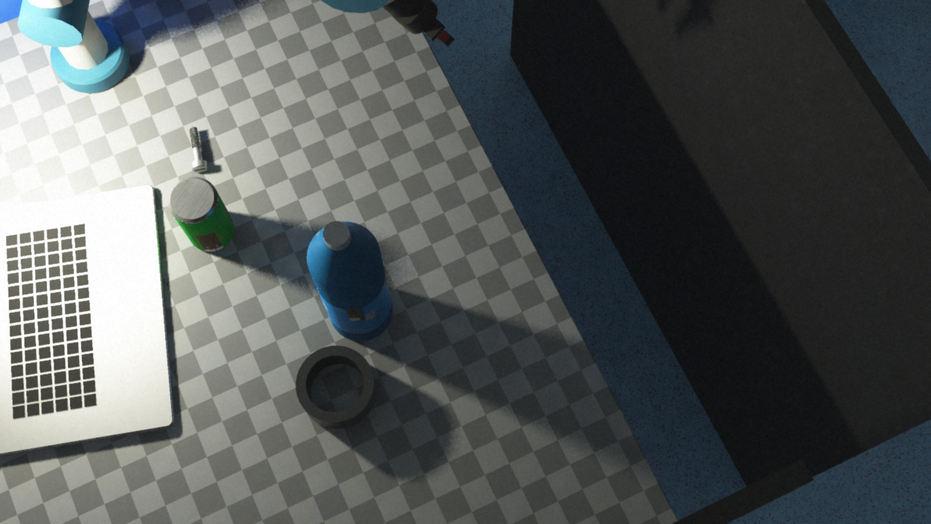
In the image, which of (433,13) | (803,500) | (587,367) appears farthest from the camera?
(803,500)

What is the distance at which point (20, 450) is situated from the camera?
4.907 feet

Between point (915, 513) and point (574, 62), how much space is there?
1131 mm

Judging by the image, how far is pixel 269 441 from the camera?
59.46 inches

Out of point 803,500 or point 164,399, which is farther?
point 803,500

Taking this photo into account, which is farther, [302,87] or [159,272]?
[302,87]

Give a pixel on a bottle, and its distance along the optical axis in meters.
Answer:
[350,279], 1.323 meters

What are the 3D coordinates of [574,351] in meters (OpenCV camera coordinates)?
(0.149, 0.122, 1.548)

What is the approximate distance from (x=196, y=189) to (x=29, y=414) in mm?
376

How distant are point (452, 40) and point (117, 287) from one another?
0.575 metres

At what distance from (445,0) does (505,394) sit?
1378 mm

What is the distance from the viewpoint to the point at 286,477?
1.495m

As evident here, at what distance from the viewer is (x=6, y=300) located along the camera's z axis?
1.562 meters

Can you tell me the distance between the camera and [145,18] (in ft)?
5.633

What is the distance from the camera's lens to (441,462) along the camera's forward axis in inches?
59.07

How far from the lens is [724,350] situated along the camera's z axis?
80.91 inches

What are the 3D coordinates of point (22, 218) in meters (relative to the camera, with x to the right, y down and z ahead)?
(-0.626, -0.061, 1.601)

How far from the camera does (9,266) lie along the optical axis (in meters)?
1.577
